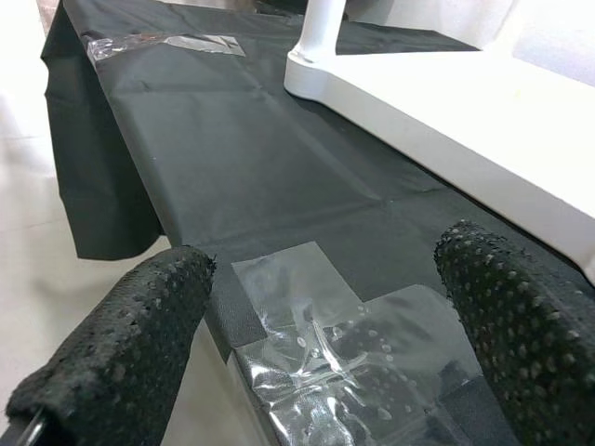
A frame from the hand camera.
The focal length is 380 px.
Question: In this picture, how far from the camera is the point at (227, 294)?
a. 10 cm
b. 3 cm
c. 18 cm
d. 6 cm
Answer: c

Question: Is it the point at (511, 327) or the point at (461, 39) that's closer to the camera?
a. the point at (511, 327)
b. the point at (461, 39)
Answer: a

Question: the point at (368, 255) or the point at (150, 84) nearer to camera
a. the point at (368, 255)
b. the point at (150, 84)
Answer: a

Question: Please determine whether the point at (103, 35) is closer to the camera than the point at (510, 231).
a. Yes
b. No
Answer: b

Question: Distance between the point at (227, 294) and the point at (368, 255) please
a. 3 cm
b. 5 cm
c. 8 cm
Answer: c

